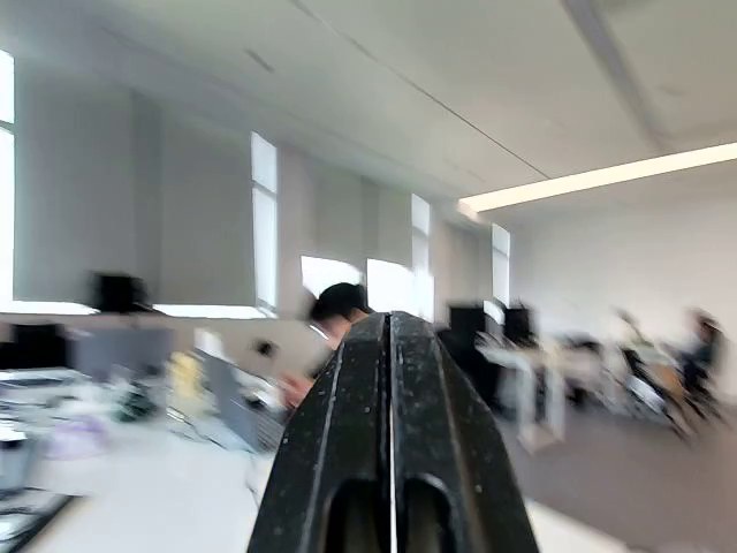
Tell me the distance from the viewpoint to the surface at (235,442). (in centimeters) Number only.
87
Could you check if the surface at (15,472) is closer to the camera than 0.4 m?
No
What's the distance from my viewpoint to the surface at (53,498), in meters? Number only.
0.60
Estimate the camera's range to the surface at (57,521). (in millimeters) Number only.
544
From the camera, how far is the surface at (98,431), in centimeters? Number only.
82
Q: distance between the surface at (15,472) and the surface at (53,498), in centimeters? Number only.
12
